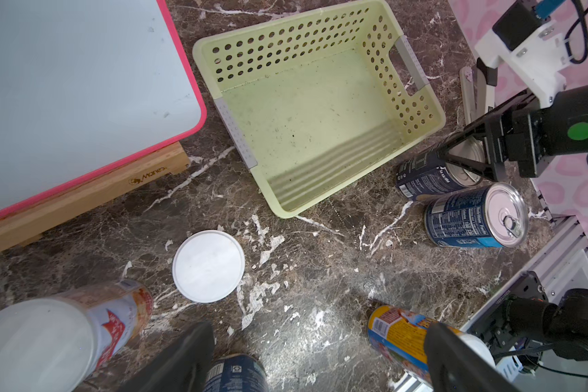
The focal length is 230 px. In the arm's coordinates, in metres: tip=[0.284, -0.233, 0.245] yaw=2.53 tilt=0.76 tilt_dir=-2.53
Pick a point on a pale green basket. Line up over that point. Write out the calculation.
Pale green basket: at (320, 113)
Where the gripper would land: (264, 285)
Offset right in the picture: about 0.074 m
Offset up in the picture: about 0.251 m
Picture right, in the arm's axes = (cos(yaw), sin(yaw)) = (cos(2.53), sin(2.53)) = (-0.819, 0.574)
Picture up, in the arm's axes = (-sin(yaw), cos(yaw)) = (-0.574, -0.819)
Move = offset right * picture right + offset up * picture up = 0.074 * (-0.819, 0.574) + 0.251 * (-0.574, -0.819) = (-0.205, -0.163) m
Target = tip + move = (0.284, -0.233) + (-0.205, -0.163) = (0.079, -0.396) m
Distance to move = sqrt((-0.205)^2 + (-0.163)^2) = 0.262 m
Lined up already (within 0.02 m)? 0.262 >= 0.02, so no
